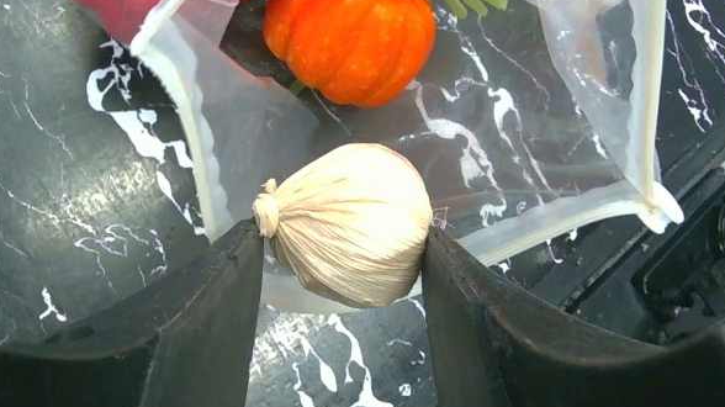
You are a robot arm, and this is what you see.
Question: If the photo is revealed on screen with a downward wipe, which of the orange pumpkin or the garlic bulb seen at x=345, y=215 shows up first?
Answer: the orange pumpkin

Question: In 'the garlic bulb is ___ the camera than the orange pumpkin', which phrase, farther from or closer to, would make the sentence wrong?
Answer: farther from

